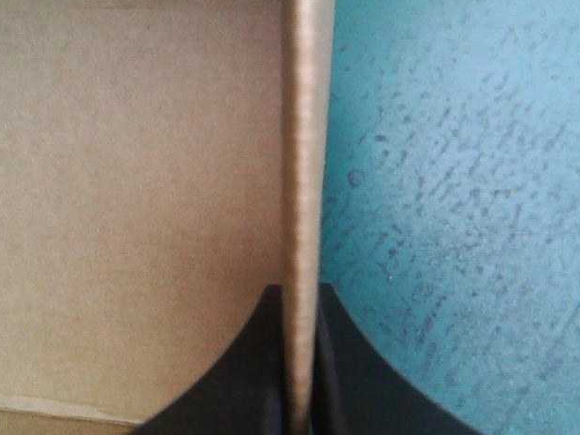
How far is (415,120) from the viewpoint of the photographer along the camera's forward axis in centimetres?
22.6

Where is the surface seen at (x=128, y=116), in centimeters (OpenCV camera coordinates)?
(-5.8, -3.6, 16.6)

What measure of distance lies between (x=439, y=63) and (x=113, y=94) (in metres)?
0.152

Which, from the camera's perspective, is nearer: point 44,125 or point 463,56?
point 44,125

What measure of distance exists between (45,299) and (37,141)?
63 millimetres

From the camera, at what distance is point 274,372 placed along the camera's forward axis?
0.263ft

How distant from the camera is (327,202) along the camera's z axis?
232mm

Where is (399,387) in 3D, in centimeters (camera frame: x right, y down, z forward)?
(1.8, 2.7, 7.6)

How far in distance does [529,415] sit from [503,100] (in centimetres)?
14.4

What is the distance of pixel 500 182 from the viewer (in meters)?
0.217

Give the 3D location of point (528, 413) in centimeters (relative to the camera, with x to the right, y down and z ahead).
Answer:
(10.6, 8.7, 21.1)

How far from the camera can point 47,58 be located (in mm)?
164

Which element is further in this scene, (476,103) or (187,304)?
(476,103)

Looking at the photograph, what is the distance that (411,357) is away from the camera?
22.2 cm

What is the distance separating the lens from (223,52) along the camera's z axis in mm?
159

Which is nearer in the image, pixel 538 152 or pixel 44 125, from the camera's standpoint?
pixel 44 125

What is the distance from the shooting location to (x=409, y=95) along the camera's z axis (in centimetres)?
22.7

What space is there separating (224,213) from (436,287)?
11.1cm

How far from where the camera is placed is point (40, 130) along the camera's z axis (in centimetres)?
17.0

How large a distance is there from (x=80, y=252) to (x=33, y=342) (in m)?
0.046

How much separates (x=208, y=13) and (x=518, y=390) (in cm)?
20.4
